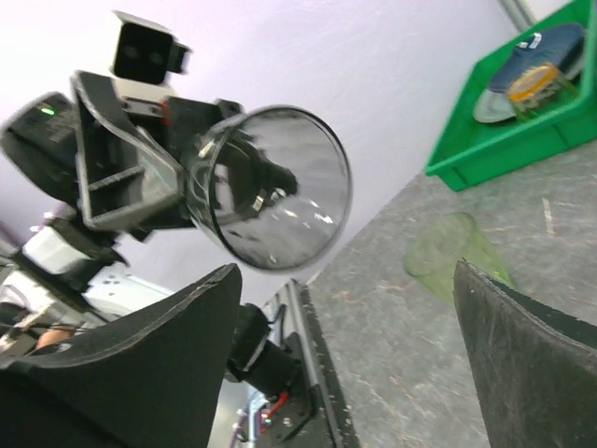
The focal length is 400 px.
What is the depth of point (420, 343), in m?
0.449
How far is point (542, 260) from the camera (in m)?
0.408
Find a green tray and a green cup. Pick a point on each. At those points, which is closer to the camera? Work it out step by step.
Green tray: at (481, 151), depth: about 54.0 cm
Green cup: at (451, 242), depth: about 39.5 cm
Depths: 39.5 < 54.0
Closer to the camera: green cup
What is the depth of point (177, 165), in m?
0.215
